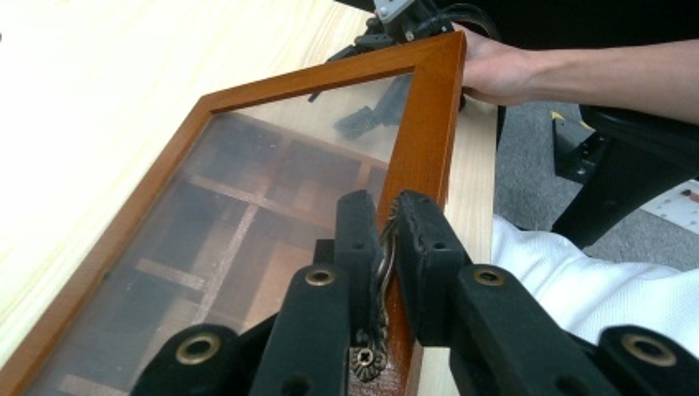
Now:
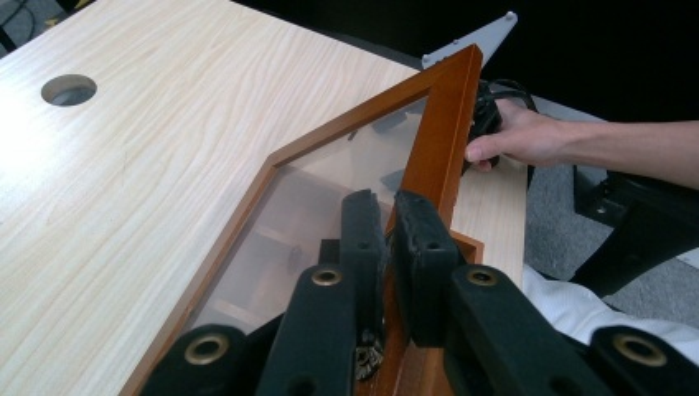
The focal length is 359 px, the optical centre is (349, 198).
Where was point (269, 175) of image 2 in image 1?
[199, 120]
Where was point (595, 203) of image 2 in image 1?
[575, 165]
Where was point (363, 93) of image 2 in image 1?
[316, 38]
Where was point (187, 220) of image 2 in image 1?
[110, 177]
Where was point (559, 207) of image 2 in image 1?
[540, 170]
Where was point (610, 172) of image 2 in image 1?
[583, 107]
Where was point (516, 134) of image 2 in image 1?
[478, 64]
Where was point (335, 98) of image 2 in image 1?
[285, 44]
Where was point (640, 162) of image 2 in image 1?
[614, 91]
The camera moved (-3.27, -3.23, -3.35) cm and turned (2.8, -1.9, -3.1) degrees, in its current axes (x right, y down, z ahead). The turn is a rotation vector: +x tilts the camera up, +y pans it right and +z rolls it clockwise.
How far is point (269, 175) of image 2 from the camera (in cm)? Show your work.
In image 1: (199, 120)
Lens distortion: small
Corrected for the turn = (199, 120) rotated by (-2.8, 1.9, 3.1) degrees = (218, 132)
Shift in x = 218 - 269 = -51 px
Pixels from centre = 218 - 349 = -131 px
Depth = (focal length · move right - pixels from centre · move ahead) / shift = (359 · (-3.27) - (-131) · (-3.35)) / (-51) = (-1173.93 - 438.85) / (-51) = -1612.78 / (-51) = 31.6 cm
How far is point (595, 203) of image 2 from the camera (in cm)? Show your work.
In image 1: (575, 165)
Lens distortion: small
Corrected for the turn = (575, 165) rotated by (-2.8, 1.9, 3.1) degrees = (592, 195)
Shift in y = 195 - 203 = -8 px, too small to triangulate
Depth by eye ≈ 131.7 cm
